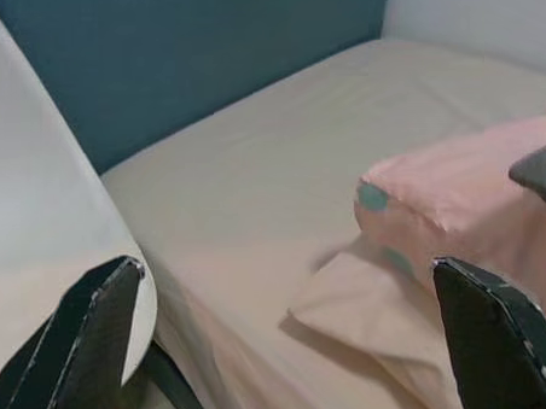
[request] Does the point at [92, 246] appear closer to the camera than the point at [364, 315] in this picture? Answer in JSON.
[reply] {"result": false}
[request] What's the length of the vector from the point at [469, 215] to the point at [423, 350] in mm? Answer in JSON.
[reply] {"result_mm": 125}
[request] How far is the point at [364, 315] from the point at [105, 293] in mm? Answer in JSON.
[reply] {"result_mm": 388}
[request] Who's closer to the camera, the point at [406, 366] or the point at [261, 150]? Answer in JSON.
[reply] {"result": "point at [406, 366]"}
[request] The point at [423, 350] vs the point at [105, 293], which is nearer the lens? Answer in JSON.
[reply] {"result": "point at [105, 293]"}
